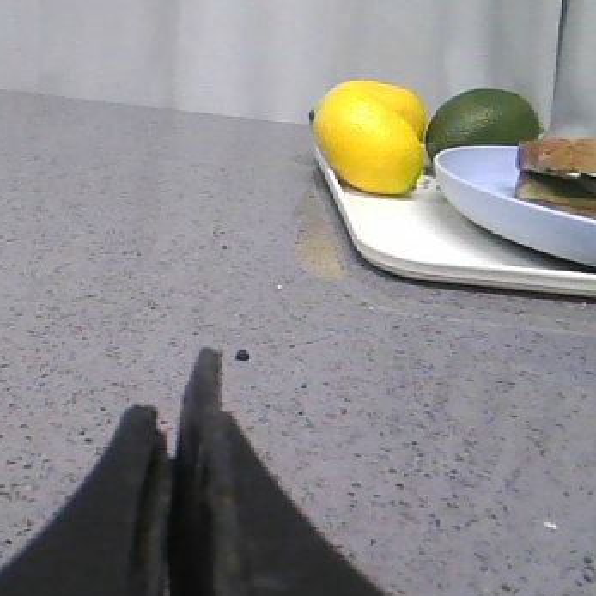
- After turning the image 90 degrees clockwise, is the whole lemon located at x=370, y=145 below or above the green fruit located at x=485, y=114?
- Above
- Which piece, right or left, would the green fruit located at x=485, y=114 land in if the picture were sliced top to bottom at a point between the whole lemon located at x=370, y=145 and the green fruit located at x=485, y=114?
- Right
